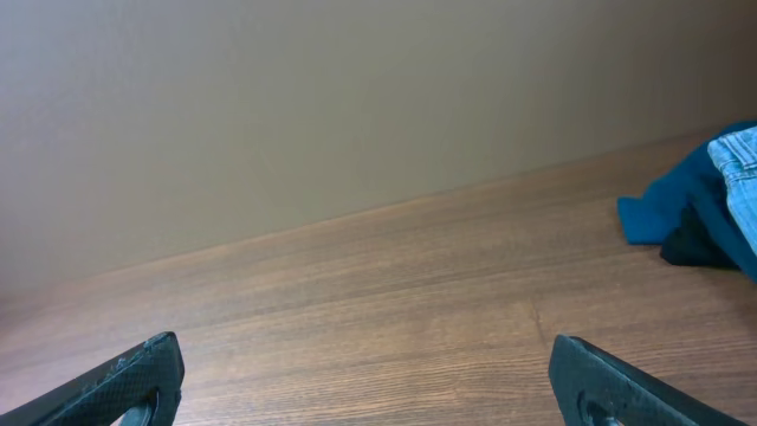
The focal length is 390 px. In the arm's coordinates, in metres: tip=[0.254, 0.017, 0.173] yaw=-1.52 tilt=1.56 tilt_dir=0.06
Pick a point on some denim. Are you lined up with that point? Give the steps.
Denim: at (731, 149)
Where the gripper would land, going straight down: below the image
Error right in the image ≈ 0.304 m
Error up in the image ≈ 0.270 m
Image right, in the arm's axes = (cos(yaw), sin(yaw)) = (cos(-1.52), sin(-1.52)) = (0.051, -0.999)
Image up, in the arm's axes = (-sin(yaw), cos(yaw)) = (0.999, 0.051)
Move = error right * image right + error up * image up = 0.304 * (0.051, -0.999) + 0.270 * (0.999, 0.051) = (0.285, -0.290) m
Goal = tip + move = (0.254, 0.017) + (0.285, -0.290) = (0.539, -0.273) m
Length of the move = sqrt(0.285^2 + (-0.290)^2) = 0.407 m
Lined up (within 0.02 m)? 0.407 >= 0.02, so no
